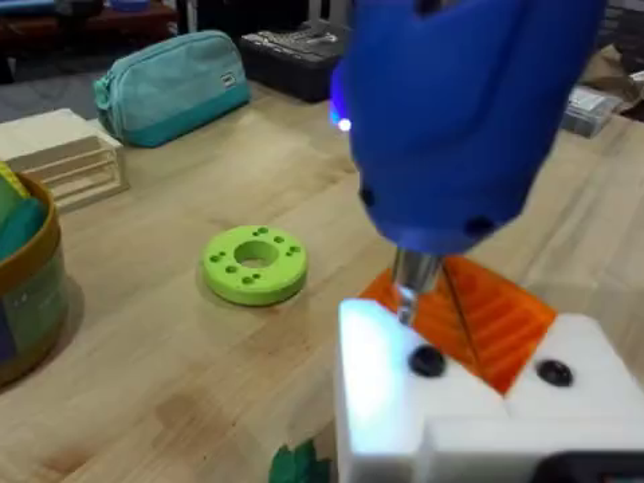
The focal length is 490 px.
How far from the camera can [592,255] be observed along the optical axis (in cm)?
50.1

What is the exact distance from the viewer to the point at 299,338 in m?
0.372

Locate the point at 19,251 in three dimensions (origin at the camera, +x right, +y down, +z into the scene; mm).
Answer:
(-169, 6, 272)

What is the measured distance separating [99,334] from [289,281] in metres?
0.146

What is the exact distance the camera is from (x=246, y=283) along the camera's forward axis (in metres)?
0.393

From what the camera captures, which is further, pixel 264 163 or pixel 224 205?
pixel 264 163

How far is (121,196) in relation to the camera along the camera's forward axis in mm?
499

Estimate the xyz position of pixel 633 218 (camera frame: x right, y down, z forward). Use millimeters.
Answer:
(361, -27, 569)

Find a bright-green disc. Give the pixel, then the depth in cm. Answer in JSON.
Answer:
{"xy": [252, 263], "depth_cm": 43.0}

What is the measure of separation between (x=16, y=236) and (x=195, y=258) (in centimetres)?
16.0

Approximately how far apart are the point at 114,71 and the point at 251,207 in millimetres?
228

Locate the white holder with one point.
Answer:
(483,403)

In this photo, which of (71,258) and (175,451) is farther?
(71,258)

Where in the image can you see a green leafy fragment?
(295, 466)

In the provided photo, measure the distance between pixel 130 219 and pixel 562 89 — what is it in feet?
1.467

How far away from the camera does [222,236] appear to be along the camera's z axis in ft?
1.410

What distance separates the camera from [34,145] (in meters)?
0.462

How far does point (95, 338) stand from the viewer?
1.157 feet

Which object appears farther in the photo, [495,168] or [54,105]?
[54,105]

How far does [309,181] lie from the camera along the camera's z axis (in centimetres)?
55.9
